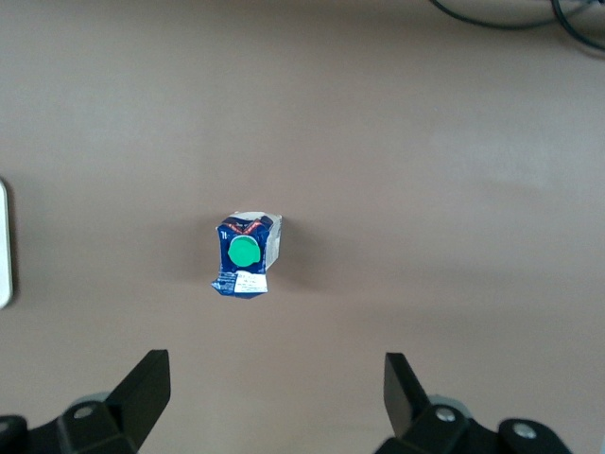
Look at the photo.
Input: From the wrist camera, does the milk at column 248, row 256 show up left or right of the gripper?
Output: left
